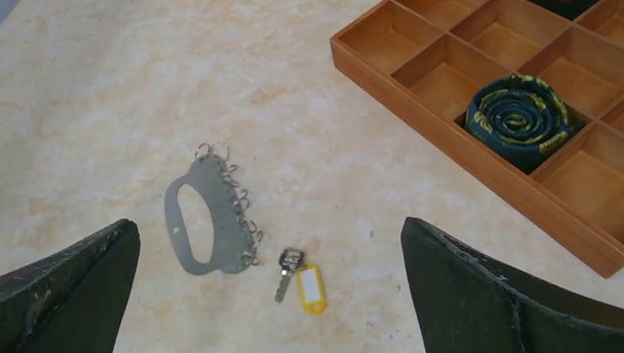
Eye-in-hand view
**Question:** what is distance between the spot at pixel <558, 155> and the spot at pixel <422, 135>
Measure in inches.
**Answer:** Approximately 5.1 inches.

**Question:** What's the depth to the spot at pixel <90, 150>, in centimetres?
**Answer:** Approximately 54.6 centimetres.

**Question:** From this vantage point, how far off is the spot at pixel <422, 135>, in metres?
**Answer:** Approximately 0.468 metres.

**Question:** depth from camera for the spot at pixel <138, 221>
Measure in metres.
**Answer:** Approximately 0.479 metres.

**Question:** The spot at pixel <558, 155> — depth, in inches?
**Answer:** Approximately 15.1 inches.

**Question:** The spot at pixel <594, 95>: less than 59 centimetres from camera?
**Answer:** Yes.

